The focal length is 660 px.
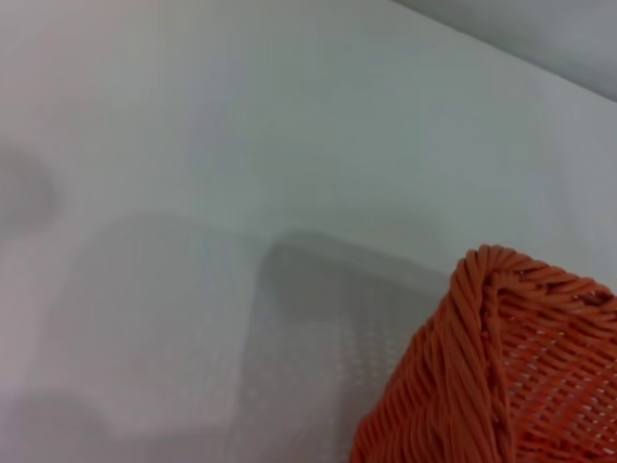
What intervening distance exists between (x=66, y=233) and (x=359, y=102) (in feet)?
0.573

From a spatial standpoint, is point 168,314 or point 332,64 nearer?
point 168,314

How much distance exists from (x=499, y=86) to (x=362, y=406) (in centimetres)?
24.3

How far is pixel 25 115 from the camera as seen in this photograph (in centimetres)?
25.8

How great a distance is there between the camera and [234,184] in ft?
0.966

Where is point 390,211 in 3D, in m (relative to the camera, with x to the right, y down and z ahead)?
(0.042, -0.010, 0.336)

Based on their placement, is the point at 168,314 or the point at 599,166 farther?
the point at 599,166

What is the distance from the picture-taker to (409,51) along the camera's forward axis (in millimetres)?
395

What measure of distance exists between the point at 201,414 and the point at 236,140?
12.4cm

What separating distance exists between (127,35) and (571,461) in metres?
0.273

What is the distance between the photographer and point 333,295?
0.298 m

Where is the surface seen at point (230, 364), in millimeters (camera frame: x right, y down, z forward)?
(-31, 53, 261)

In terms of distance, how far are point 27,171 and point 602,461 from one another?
27.2cm

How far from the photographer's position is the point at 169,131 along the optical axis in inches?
11.32

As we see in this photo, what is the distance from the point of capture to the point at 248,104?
31.6 cm

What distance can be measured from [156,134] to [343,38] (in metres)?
0.137

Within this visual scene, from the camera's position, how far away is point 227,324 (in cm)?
26.7

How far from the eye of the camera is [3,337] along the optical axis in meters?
0.224

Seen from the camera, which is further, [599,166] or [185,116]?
[599,166]

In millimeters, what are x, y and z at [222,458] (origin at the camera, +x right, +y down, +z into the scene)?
(-32, 84, 245)

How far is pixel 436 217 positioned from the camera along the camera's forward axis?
0.351 metres
